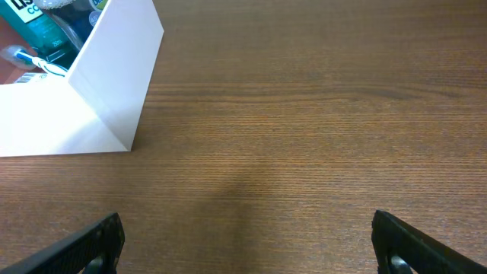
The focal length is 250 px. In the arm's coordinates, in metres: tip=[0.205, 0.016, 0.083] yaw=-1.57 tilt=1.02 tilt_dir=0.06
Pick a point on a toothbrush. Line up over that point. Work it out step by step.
Toothbrush: at (14, 53)
Spot straight below the gripper: (253, 260)
Error right in the image ≈ -0.261 m
Error up in the image ≈ 0.201 m
Image right, in the arm's axes = (cos(yaw), sin(yaw)) = (cos(-1.57), sin(-1.57)) = (0.001, -1.000)
Image up, in the arm's axes = (-sin(yaw), cos(yaw)) = (1.000, 0.001)
Move = error right * image right + error up * image up = -0.261 * (0.001, -1.000) + 0.201 * (1.000, 0.001) = (0.201, 0.261) m
New position = tip + move = (0.205, 0.016) + (0.201, 0.261) = (0.406, 0.277) m
Length of the move = sqrt(0.201^2 + 0.261^2) = 0.329 m
Lined up already (within 0.02 m)? 0.329 >= 0.02, so no
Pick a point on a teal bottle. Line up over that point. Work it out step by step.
Teal bottle: at (33, 23)
Spot straight below the gripper: (253, 260)
Error right in the image ≈ -0.212 m
Error up in the image ≈ 0.201 m
Image right, in the arm's axes = (cos(yaw), sin(yaw)) = (cos(-1.57), sin(-1.57)) = (0.001, -1.000)
Image up, in the arm's axes = (-sin(yaw), cos(yaw)) = (1.000, 0.001)
Move = error right * image right + error up * image up = -0.212 * (0.001, -1.000) + 0.201 * (1.000, 0.001) = (0.201, 0.212) m
New position = tip + move = (0.205, 0.016) + (0.201, 0.212) = (0.406, 0.228) m
Length of the move = sqrt(0.201^2 + 0.212^2) = 0.292 m
Lined up already (within 0.02 m)? 0.292 >= 0.02, so no
